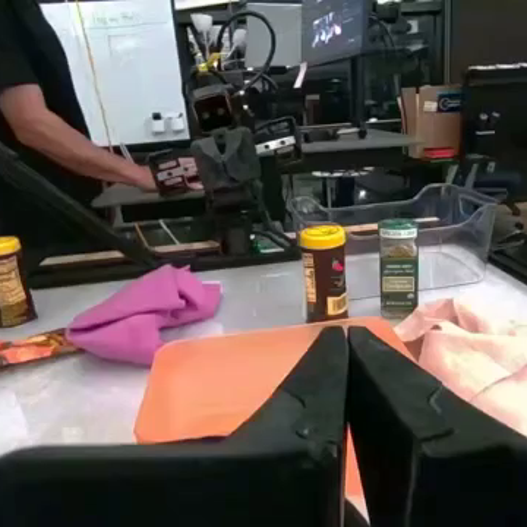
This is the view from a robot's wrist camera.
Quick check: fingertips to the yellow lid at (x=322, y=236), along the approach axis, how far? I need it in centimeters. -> Roughly 38.6 centimeters.
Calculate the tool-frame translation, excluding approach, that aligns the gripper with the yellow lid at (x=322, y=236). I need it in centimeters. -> Right 0.9 centimeters and down 9.1 centimeters.
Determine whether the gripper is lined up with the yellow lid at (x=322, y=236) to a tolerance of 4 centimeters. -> Nope.
